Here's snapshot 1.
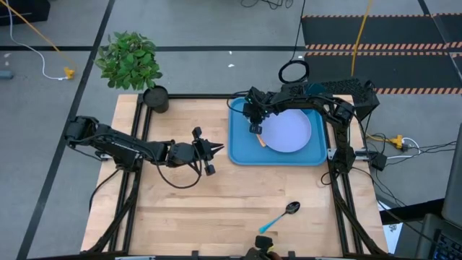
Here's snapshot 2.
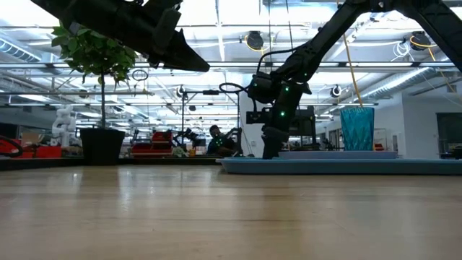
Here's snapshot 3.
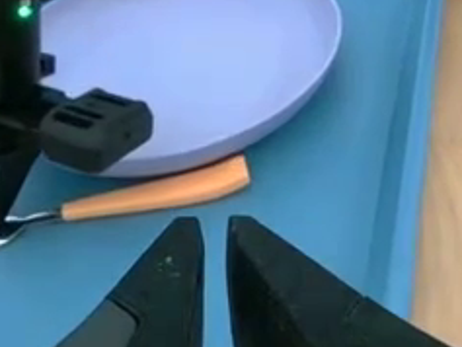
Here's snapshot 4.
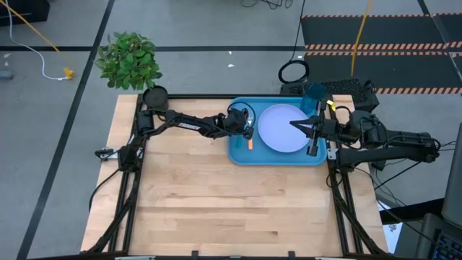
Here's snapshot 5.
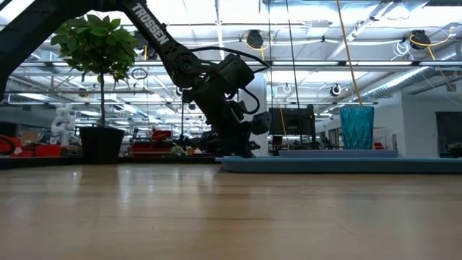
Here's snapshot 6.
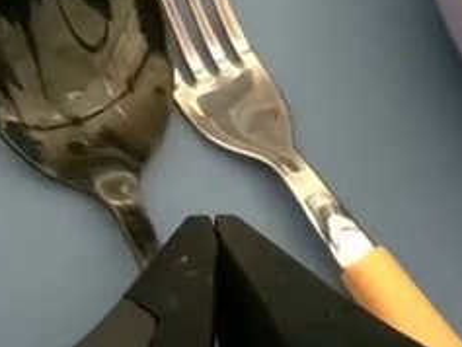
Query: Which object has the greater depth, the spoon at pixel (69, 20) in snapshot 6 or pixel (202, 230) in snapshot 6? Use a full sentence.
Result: Comparing how far the spoon at pixel (69, 20) in snapshot 6 and pixel (202, 230) in snapshot 6 are from the camera, the farther is the spoon at pixel (69, 20) in snapshot 6.
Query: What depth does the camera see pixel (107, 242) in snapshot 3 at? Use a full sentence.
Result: The distance between the lens and pixel (107, 242) in snapshot 3 is 14.0 inches.
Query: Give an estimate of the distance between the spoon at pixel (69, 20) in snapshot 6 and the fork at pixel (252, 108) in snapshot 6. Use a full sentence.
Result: The distance separating the spoon at pixel (69, 20) in snapshot 6 and the fork at pixel (252, 108) in snapshot 6 is roughly 1.7 inches.
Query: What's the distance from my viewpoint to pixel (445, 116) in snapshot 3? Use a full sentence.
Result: From the look of it, pixel (445, 116) in snapshot 3 is 15.5 inches from the camera.
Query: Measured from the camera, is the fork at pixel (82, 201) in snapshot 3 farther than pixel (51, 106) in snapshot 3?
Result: yes
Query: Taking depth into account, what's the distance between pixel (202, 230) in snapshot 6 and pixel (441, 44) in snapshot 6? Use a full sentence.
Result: As the crow flies, pixel (202, 230) in snapshot 6 to pixel (441, 44) in snapshot 6 is 3.9 inches.
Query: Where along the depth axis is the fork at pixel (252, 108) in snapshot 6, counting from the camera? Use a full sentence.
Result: Along the camera's viewing axis, the fork at pixel (252, 108) in snapshot 6 is 5.4 inches out.
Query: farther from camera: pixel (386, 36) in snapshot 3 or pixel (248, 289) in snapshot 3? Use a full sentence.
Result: For pixel (386, 36) in snapshot 3 versus pixel (248, 289) in snapshot 3, the deeper object is pixel (386, 36) in snapshot 3.
